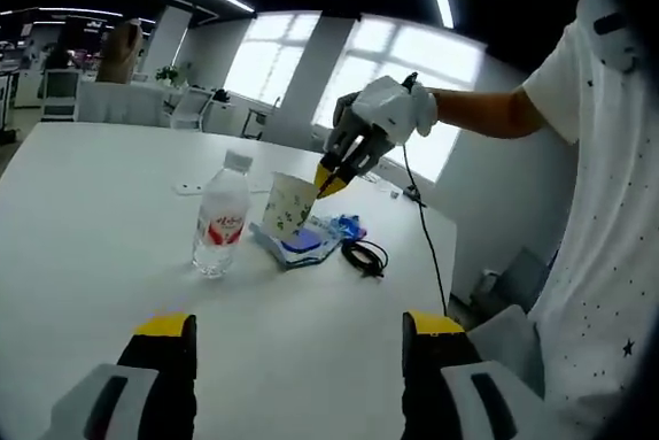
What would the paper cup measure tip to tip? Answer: 8.1 cm
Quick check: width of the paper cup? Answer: 5.5 cm
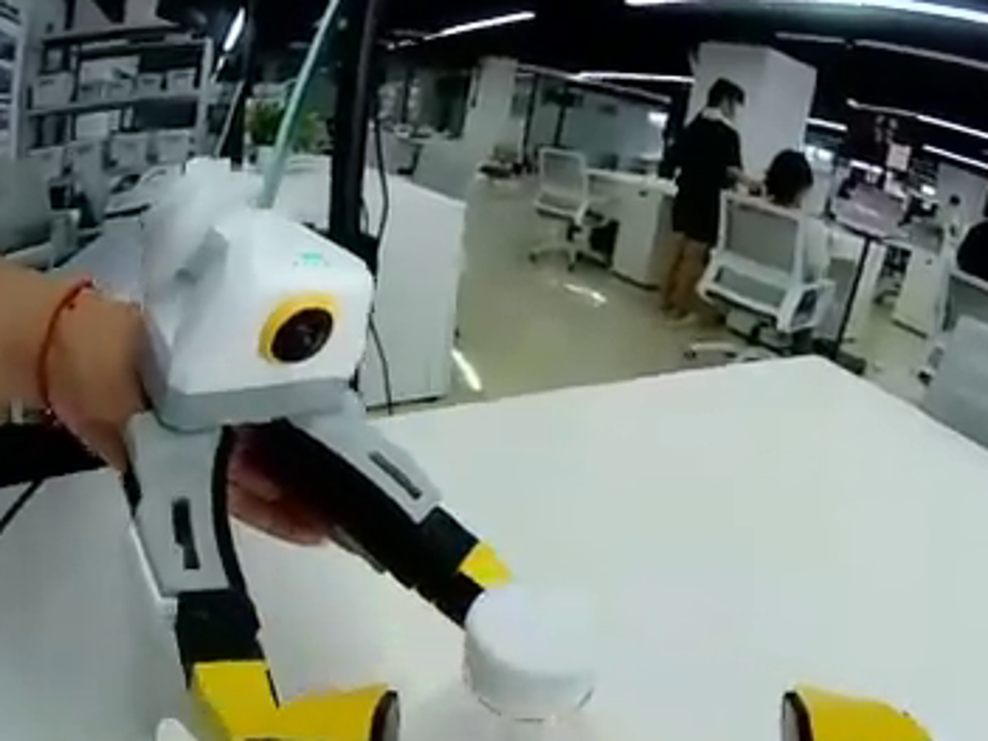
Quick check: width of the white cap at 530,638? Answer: 2.8 cm
